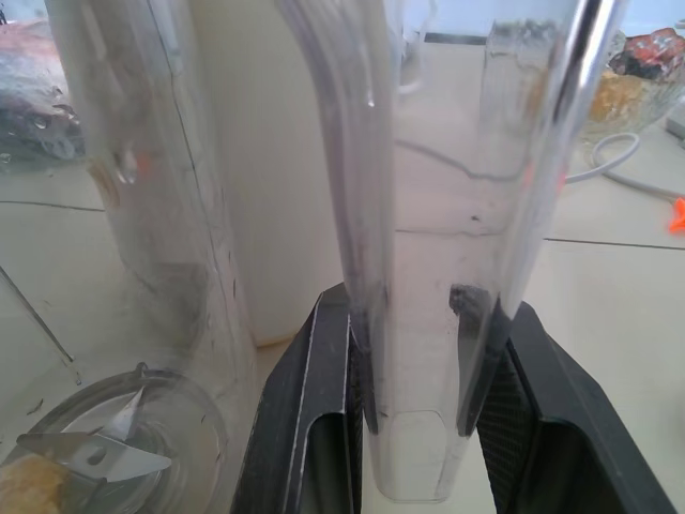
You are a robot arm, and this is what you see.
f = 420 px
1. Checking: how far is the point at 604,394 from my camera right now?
0.062 meters
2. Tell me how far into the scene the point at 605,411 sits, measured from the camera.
0.060 meters
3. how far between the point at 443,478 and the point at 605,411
0.046 meters
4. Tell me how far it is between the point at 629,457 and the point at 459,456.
0.037 meters
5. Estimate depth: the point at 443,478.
0.094 meters
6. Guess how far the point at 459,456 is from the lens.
0.087 meters
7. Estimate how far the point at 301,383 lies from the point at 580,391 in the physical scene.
0.041 meters
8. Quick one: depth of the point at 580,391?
0.062 meters
